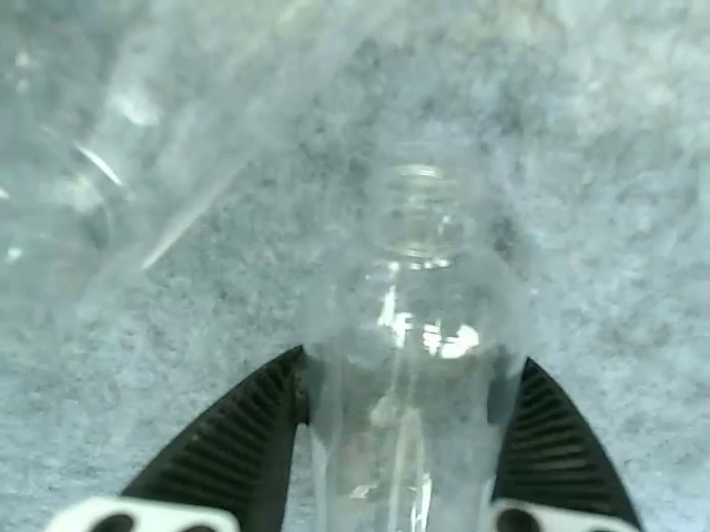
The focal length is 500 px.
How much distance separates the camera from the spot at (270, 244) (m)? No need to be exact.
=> I'd say 0.11 metres.
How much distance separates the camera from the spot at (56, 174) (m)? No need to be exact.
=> I'd say 0.10 metres.
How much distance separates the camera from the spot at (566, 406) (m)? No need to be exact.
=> I'd say 0.10 metres.
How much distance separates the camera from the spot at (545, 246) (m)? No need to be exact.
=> I'd say 0.11 metres.
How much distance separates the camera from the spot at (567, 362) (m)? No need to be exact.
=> I'd say 0.12 metres.
